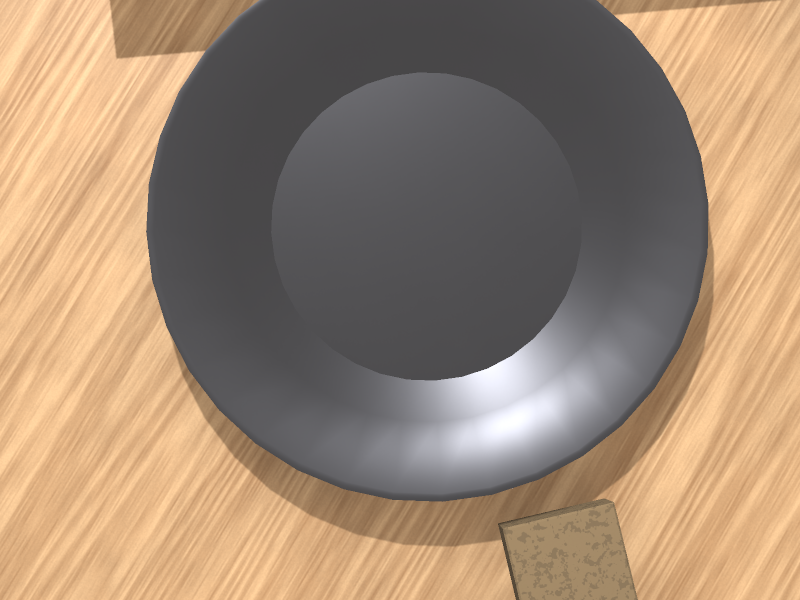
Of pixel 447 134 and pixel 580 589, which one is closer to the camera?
pixel 580 589

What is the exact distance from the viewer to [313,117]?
554 mm

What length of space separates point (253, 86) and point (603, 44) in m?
0.14

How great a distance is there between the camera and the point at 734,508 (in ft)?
1.79

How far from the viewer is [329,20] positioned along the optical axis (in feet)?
1.79

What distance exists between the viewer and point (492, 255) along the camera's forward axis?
1.805ft

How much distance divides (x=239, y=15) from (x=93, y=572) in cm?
23.0

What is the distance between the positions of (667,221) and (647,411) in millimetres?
77

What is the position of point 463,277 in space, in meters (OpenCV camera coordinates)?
(0.026, -0.009, 0.549)

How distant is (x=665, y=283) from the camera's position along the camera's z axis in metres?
0.53

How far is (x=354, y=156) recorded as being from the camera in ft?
1.82

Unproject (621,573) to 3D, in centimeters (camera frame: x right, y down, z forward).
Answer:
(8.5, 10.5, 51.7)

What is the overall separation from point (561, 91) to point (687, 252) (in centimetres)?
8.3

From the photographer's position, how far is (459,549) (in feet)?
1.78

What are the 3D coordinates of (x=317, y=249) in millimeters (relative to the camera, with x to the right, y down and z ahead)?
(-34, -21, 550)

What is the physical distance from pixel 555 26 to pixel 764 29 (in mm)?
91

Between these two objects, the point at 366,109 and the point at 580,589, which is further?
the point at 366,109

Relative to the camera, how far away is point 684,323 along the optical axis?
52.8 centimetres

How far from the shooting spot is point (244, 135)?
1.795 ft

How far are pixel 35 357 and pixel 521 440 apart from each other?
19.9 centimetres
